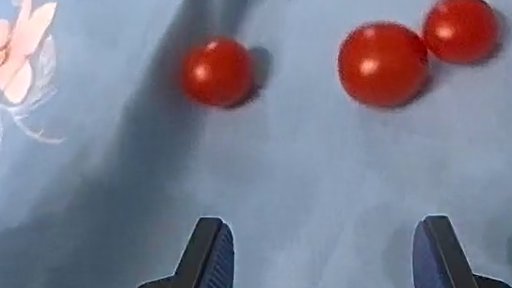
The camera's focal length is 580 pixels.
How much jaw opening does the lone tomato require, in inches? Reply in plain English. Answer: 1.2 inches, roughly.
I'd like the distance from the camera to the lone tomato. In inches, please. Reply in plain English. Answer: It's about 8.9 inches away.
